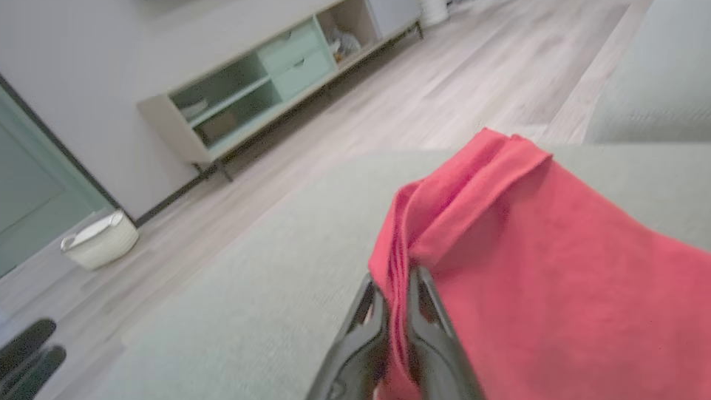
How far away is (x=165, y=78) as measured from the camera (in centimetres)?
210.0

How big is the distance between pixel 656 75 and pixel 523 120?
817 mm

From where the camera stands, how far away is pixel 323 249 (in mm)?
379

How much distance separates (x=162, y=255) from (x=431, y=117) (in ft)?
4.26

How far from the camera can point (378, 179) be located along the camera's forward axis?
470 mm

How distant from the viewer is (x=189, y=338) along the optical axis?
14.54 inches

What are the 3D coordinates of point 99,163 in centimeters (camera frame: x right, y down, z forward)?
(-125.0, -17.0, 193.2)

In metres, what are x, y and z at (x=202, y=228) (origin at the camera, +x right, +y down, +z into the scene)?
(-0.673, 0.132, 1.682)

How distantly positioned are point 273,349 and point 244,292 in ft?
0.36

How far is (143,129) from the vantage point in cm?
205.1

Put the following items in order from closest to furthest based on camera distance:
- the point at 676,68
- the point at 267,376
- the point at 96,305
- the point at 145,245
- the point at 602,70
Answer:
the point at 267,376, the point at 676,68, the point at 602,70, the point at 96,305, the point at 145,245

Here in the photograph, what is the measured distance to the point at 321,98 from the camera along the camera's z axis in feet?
8.80

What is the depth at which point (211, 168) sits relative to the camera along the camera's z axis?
227.4 centimetres

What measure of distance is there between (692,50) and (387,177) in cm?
41.4

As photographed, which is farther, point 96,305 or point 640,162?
point 96,305

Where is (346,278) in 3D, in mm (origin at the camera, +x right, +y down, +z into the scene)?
(-8, 69, 318)

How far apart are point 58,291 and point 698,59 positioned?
2419mm

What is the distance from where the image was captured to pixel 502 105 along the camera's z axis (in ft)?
4.57

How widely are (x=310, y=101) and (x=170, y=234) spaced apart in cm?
137.3

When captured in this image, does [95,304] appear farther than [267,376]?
Yes

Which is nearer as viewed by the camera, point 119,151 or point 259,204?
point 259,204

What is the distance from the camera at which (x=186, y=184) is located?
2.19 meters

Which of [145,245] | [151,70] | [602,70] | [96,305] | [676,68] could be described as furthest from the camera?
[151,70]
